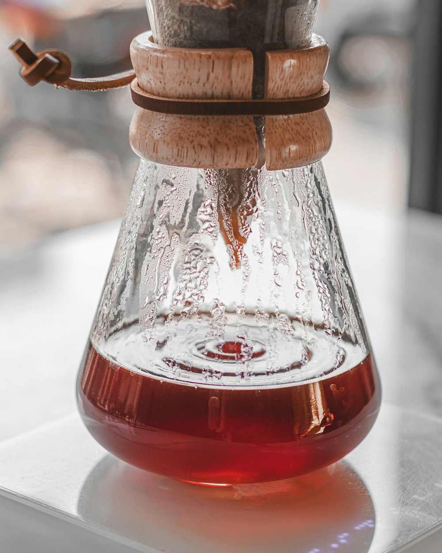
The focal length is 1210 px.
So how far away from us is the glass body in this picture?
approx. 508 mm
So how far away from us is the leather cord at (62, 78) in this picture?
approx. 488 mm
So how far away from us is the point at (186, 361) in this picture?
approx. 482 mm
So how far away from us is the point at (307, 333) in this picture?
approx. 490 mm
